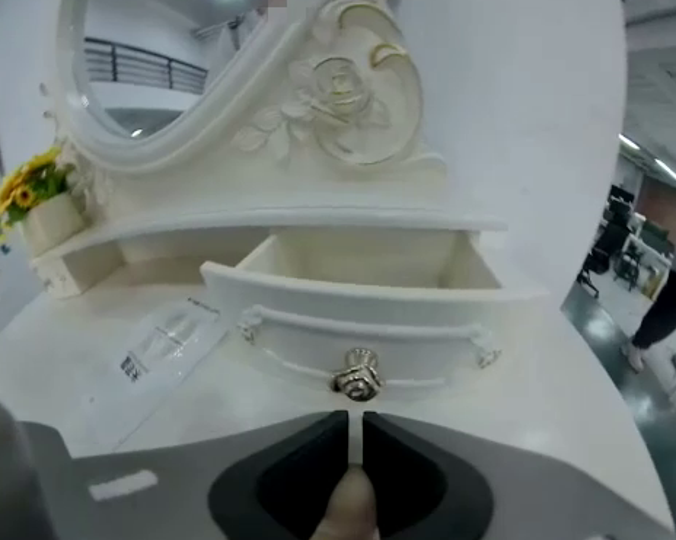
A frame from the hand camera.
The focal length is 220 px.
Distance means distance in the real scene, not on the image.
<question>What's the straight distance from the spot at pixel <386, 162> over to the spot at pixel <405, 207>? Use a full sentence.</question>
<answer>The distance separating the spot at pixel <386, 162> and the spot at pixel <405, 207> is roughly 12.8cm.</answer>
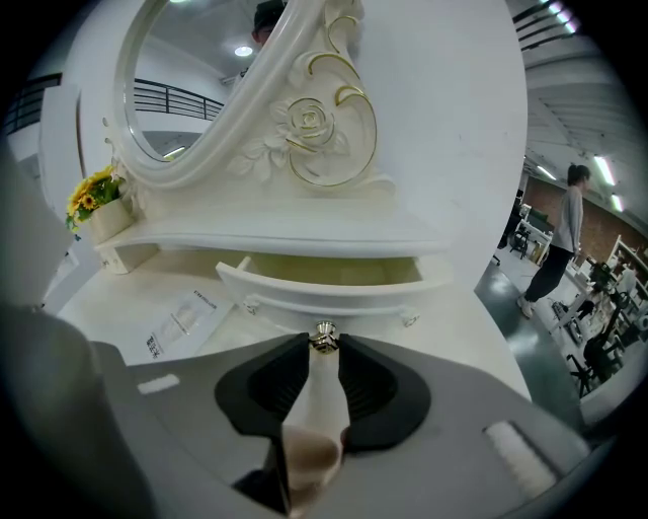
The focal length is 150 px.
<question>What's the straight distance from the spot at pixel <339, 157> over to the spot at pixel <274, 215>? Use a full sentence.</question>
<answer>The distance separating the spot at pixel <339, 157> and the spot at pixel <274, 215> is roughly 11.1cm.</answer>
